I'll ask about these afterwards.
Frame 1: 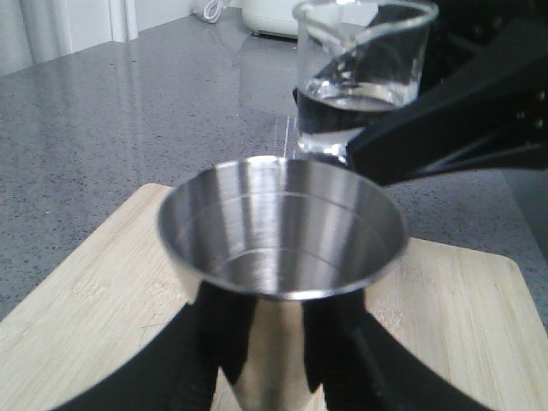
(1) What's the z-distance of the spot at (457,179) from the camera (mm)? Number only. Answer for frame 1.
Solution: 442
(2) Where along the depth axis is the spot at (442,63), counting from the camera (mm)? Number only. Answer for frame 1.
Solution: 196
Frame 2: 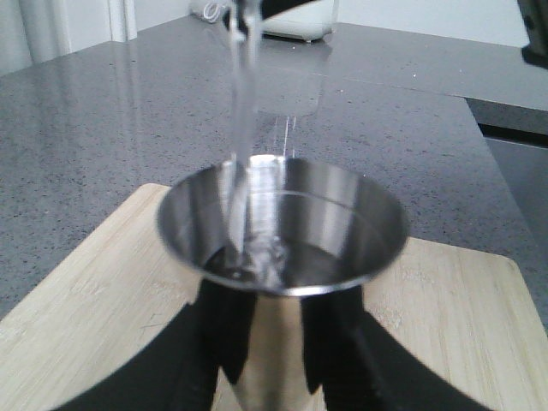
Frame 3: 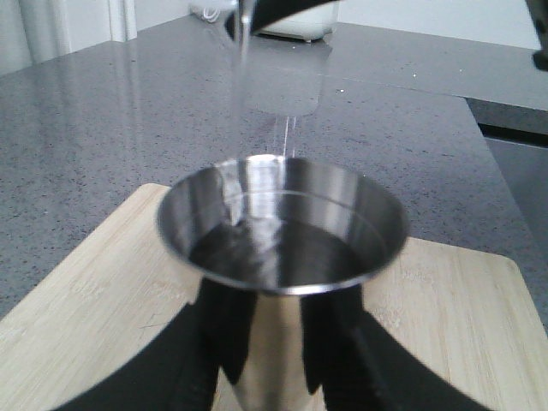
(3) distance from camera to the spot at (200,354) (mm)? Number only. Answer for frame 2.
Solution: 79
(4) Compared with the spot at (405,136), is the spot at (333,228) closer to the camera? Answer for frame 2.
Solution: Yep.
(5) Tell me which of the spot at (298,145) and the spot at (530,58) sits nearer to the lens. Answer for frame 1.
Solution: spot at (530,58)
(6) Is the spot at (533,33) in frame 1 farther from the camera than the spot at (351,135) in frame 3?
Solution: Nope.
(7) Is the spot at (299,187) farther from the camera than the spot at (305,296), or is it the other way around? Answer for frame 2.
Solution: spot at (299,187)
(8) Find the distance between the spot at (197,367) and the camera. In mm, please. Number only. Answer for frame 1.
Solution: 74
